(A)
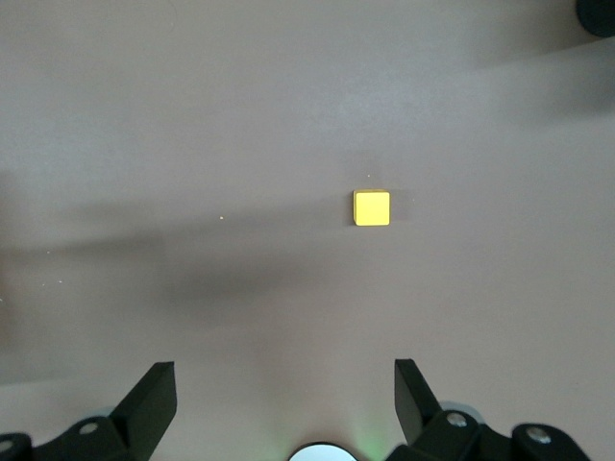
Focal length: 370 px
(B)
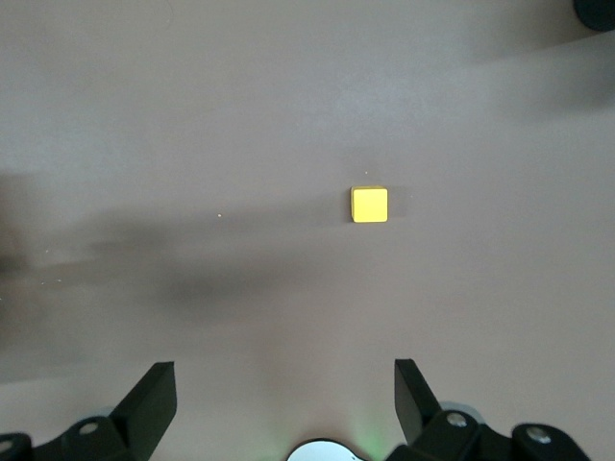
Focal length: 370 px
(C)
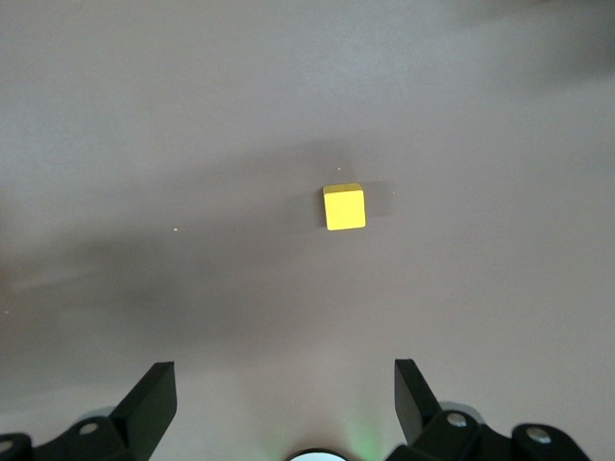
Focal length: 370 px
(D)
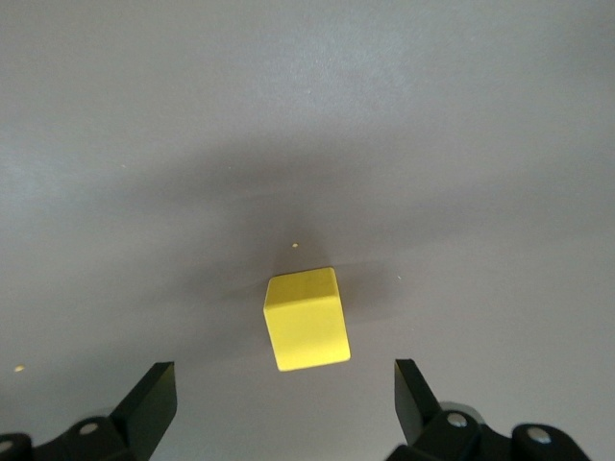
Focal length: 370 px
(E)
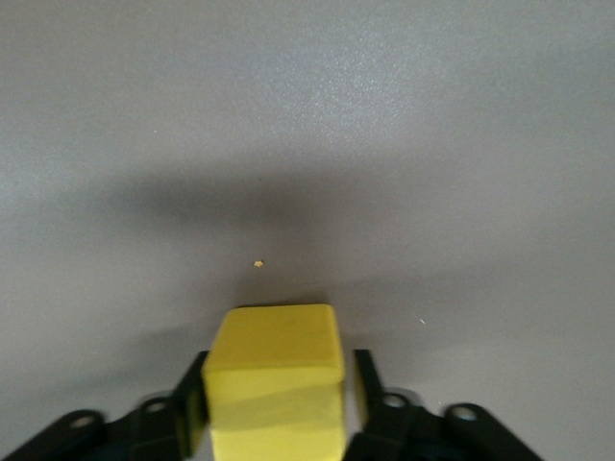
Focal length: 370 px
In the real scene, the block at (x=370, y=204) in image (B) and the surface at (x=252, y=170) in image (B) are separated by 19 cm, point to point.
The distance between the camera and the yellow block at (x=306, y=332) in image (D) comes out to 24 cm.
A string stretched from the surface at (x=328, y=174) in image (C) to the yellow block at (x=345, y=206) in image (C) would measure 6 cm.
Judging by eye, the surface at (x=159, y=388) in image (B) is 13 cm from the camera.
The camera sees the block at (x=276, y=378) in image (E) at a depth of 12 cm.
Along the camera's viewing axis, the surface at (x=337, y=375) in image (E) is 12 cm out.
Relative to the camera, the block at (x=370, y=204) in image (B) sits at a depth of 55 cm.
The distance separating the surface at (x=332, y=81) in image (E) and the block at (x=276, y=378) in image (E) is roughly 11 cm.
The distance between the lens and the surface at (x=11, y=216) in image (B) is 62 cm.
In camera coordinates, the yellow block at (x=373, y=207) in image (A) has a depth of 55 cm.
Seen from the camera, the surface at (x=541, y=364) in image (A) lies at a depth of 65 cm.
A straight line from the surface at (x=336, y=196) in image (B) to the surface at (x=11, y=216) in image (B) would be 55 cm long.
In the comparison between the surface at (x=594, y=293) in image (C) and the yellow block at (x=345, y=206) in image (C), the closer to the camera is the yellow block at (x=345, y=206) in image (C).
